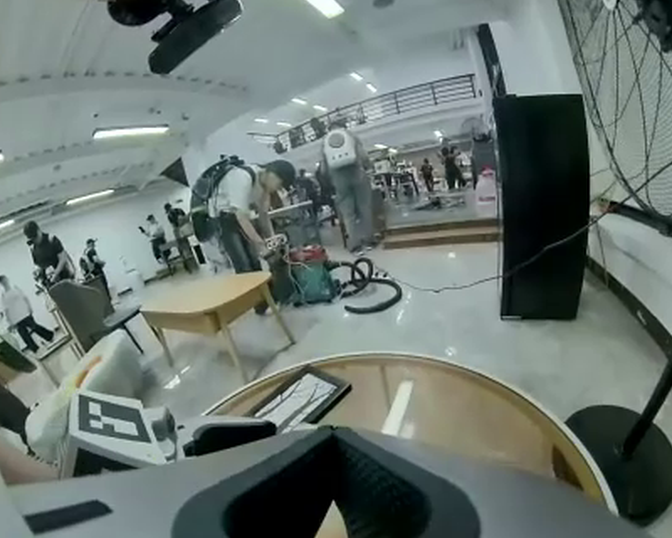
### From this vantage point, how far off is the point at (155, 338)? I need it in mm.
about 2164 mm

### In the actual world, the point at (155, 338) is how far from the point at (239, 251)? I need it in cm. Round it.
about 133 cm

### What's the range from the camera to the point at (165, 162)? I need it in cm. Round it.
about 462 cm

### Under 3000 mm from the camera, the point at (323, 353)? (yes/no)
yes

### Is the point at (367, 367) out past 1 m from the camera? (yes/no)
no

